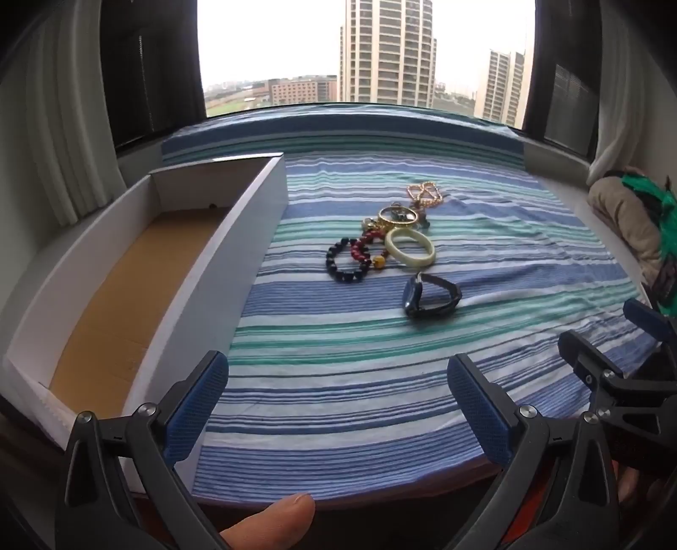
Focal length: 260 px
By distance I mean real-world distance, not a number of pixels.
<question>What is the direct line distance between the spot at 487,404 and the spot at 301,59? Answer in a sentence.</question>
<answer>Taking depth into account, the spot at 487,404 and the spot at 301,59 are 96.6 cm apart.</answer>
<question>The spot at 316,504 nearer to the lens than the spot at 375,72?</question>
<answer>yes</answer>
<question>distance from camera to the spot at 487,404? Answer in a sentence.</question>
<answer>As far as I can tell, the spot at 487,404 is 7.0 cm from the camera.</answer>
